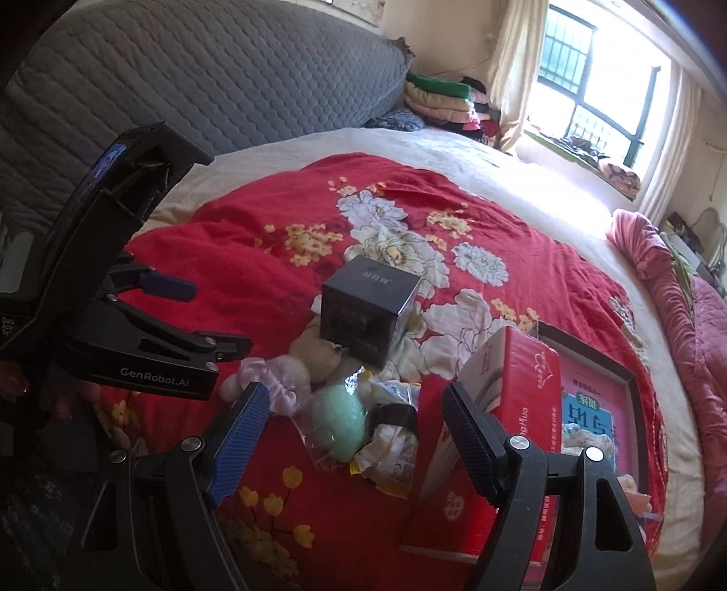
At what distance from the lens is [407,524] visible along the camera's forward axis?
16.2cm

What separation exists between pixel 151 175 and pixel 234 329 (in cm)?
21.9

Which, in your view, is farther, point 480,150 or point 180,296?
point 480,150

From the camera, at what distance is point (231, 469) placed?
7.4 cm

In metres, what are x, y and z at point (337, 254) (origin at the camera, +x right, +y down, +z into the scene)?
(-0.029, -0.077, 0.377)

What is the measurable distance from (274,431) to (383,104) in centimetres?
166.5

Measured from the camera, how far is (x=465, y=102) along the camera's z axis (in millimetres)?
1351

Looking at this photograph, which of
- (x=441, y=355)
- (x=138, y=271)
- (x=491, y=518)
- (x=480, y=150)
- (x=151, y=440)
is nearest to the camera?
(x=491, y=518)

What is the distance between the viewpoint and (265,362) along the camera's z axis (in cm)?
22.6

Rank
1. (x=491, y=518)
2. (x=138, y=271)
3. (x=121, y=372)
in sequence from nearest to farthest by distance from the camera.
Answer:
(x=121, y=372)
(x=491, y=518)
(x=138, y=271)

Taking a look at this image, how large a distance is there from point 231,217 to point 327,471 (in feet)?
1.26

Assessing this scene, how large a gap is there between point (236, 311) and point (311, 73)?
0.99 metres

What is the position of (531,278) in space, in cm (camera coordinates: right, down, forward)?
(30.8, -5.8, 42.9)

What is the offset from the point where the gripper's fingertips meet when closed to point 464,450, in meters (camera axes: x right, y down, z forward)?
(0.038, 0.015, -0.040)

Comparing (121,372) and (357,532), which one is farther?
(357,532)

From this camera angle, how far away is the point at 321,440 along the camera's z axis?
0.18 metres

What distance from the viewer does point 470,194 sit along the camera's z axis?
60.0 centimetres

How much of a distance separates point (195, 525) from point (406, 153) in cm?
99.7

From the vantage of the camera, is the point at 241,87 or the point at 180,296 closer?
the point at 180,296

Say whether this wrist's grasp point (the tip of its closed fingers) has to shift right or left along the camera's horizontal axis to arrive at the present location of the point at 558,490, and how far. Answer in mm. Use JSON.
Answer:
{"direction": "right", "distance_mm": 63}

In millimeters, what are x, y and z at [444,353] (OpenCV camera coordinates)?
(90, 44, 282)

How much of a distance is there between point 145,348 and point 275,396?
12.2 cm

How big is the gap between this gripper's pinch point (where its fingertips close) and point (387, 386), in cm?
9.4

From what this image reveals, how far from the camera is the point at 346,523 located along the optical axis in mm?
164

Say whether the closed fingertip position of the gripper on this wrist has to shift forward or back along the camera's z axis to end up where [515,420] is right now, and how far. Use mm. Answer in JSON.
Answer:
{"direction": "forward", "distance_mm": 21}

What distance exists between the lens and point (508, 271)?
0.43m

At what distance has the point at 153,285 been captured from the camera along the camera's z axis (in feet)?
0.58
